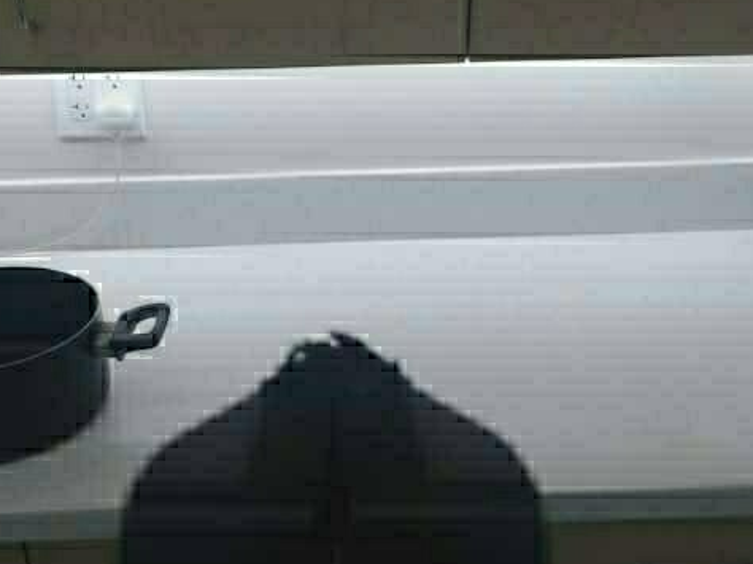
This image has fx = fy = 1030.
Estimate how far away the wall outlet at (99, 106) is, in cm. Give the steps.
True size ≈ 10.3 cm
Endpoints: (54, 106), (143, 106)
Size in pixels = 143 − 54 = 89 px
Distance = focal length × true size ÷ size in pixels = 1030 × 10.3 ÷ 89 = 119.2 cm
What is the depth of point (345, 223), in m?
1.219
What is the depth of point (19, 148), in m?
1.191
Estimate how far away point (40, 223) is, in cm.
122.5
